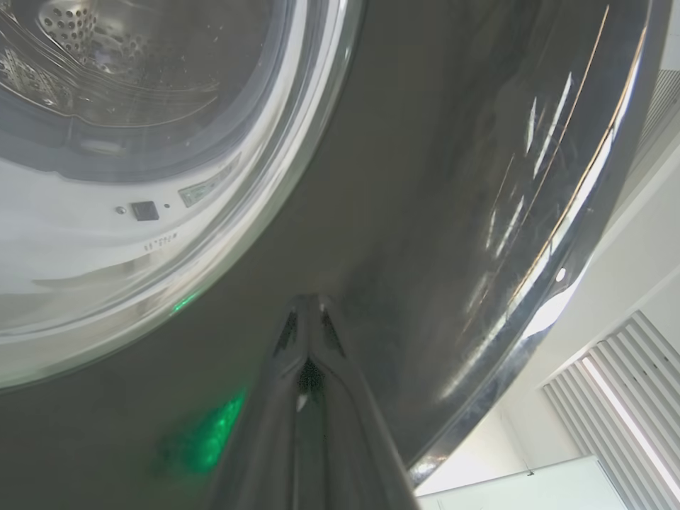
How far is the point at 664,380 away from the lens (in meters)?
1.758

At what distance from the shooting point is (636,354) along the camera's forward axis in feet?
6.265

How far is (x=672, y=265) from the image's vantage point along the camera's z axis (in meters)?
1.737

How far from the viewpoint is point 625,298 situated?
6.352 feet

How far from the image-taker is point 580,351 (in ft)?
7.082

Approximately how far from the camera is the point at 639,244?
1.865m
